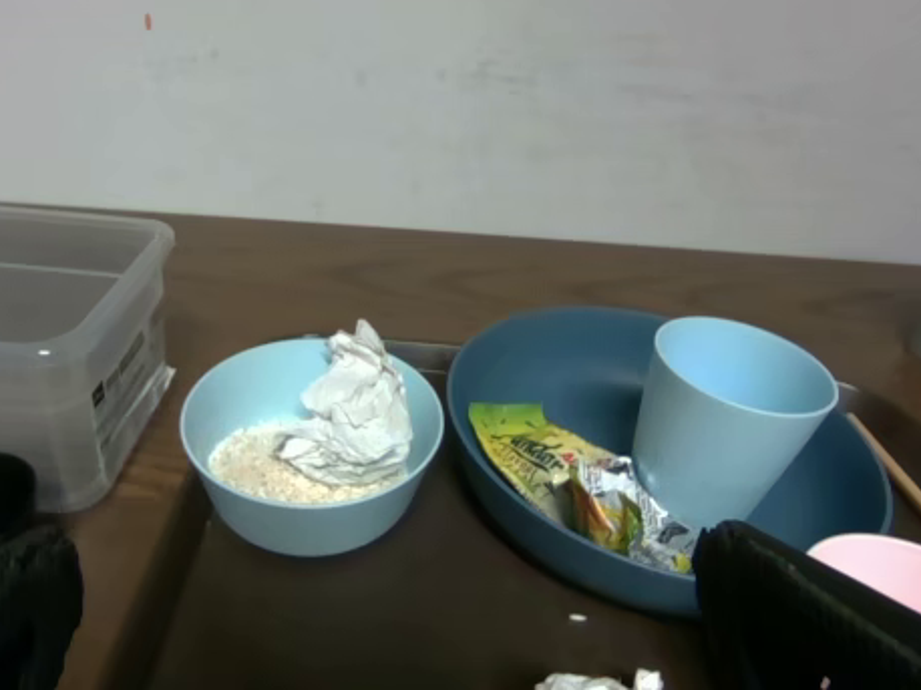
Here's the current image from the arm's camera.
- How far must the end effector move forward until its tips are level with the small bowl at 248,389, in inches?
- To be level with the small bowl at 248,389, the gripper must still advance 8.7 inches.
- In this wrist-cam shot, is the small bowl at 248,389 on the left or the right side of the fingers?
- To reach the small bowl at 248,389, the hand has to go left.
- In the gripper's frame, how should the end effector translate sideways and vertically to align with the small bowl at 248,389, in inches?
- Aligning the claw with the small bowl at 248,389 in the gripper frame takes 2.8 inches left and 4.1 inches down.
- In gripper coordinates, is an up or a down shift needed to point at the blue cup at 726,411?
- To aim directly at the blue cup at 726,411, the end effector must shift, in its own frame, down.
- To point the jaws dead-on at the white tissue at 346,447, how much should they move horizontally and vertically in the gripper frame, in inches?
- To center the white tissue at 346,447 on the tool axis, the gripper moves 0.7 inches left and 4.3 inches down.
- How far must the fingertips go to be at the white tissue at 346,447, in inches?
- The gap between the jaw tips and the white tissue at 346,447 is about 8.2 inches.
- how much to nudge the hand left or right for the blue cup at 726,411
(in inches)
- Taken left-right from the claw, the blue cup at 726,411 is located 5.3 inches right.
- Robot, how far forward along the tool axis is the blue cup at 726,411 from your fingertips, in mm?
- The forward offset of the blue cup at 726,411 from the gripper's fingertips along the gripper's axis is 144 millimeters.
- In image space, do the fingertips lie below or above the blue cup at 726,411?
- The fingertips appear below the blue cup at 726,411 in the camera image.
